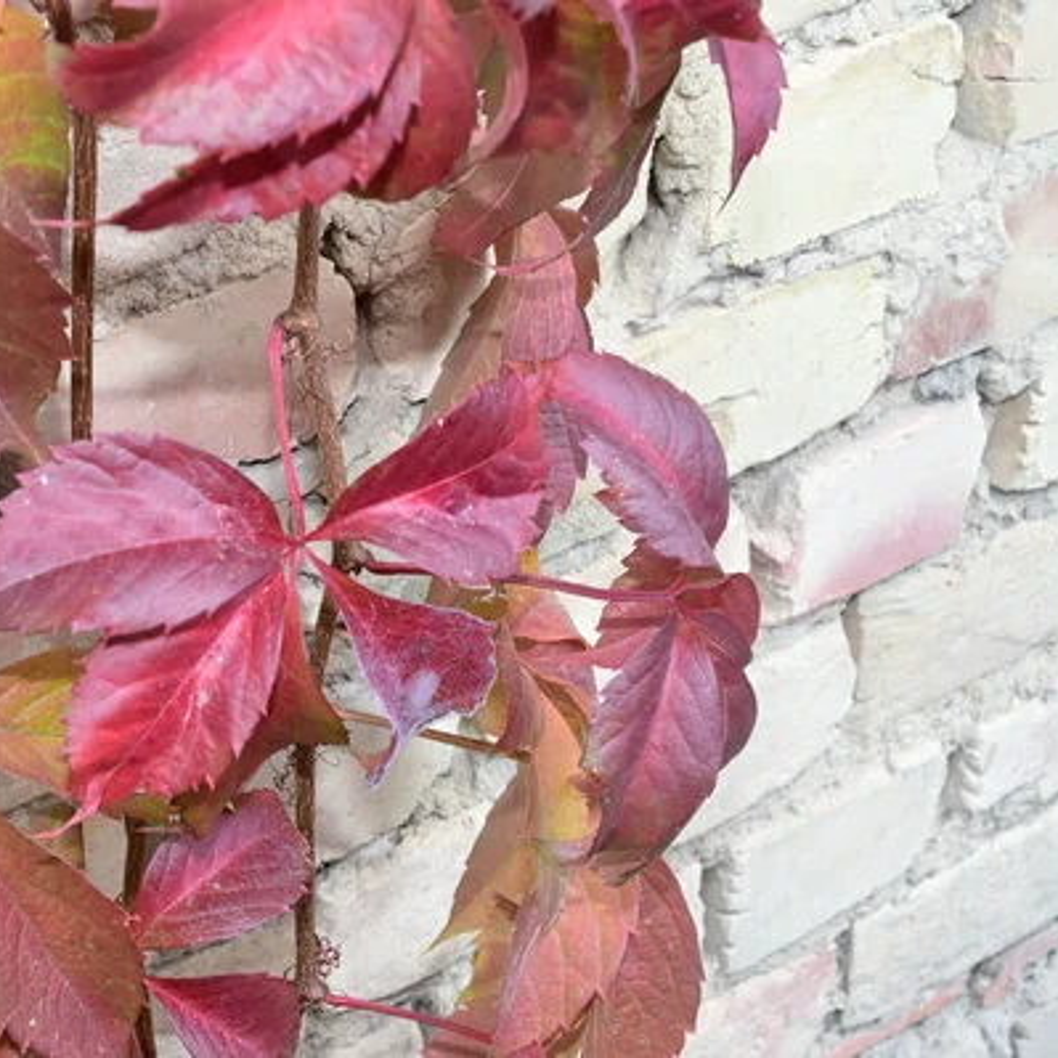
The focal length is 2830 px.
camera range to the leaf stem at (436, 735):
0.964m
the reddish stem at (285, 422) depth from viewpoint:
0.854m
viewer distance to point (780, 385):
1.216m
